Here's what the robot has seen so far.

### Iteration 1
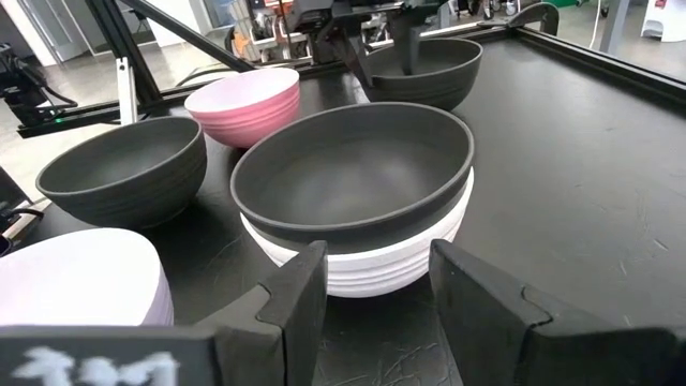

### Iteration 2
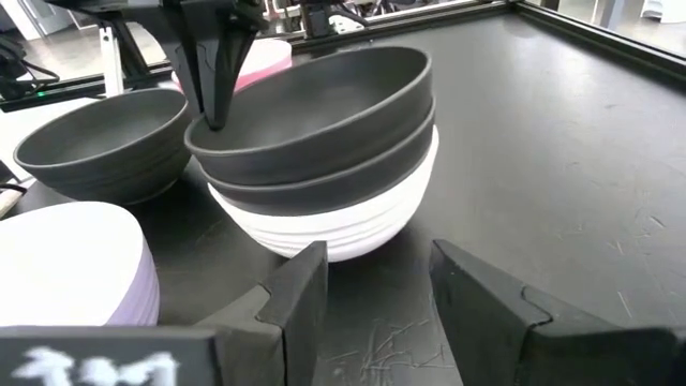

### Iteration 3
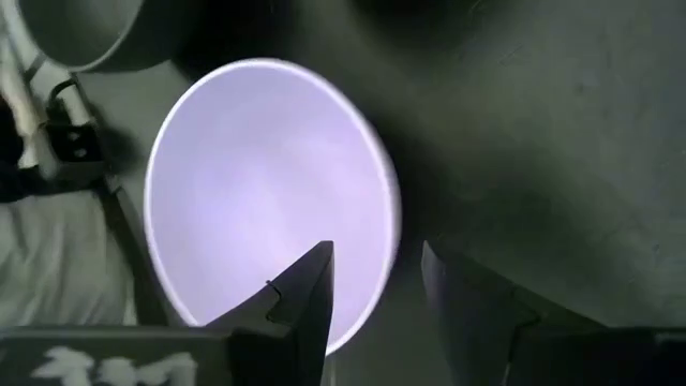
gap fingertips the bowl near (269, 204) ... 140mm
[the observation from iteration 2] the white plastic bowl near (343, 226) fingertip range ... 74mm
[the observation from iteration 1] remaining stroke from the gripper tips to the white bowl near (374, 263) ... 62mm
